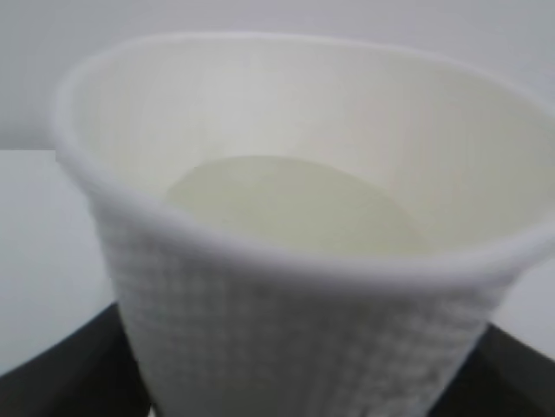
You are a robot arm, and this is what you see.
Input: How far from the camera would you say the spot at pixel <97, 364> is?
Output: About 7.1cm.
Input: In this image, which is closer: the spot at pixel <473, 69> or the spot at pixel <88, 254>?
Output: I'd say the spot at pixel <88, 254>.
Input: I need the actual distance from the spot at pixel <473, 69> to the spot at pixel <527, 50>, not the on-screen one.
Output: ~4.0cm
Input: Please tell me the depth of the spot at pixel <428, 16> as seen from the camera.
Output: Maybe 27.1cm.
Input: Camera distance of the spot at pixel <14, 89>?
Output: Depth: 26.0cm.
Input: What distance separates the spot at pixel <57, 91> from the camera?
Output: I'd say 25.9cm.
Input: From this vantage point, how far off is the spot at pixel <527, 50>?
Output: I'd say 29.6cm.
